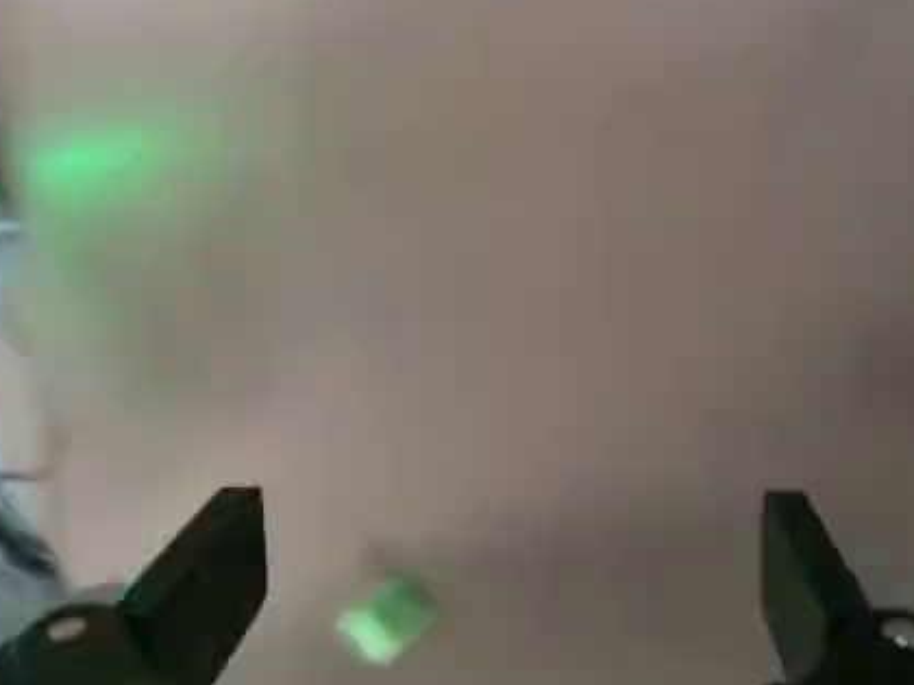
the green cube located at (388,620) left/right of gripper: left
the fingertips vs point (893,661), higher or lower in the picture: higher
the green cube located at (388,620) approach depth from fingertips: 6.1 inches
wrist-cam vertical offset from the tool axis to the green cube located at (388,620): 4.8 inches down
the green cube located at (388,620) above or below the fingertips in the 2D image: below
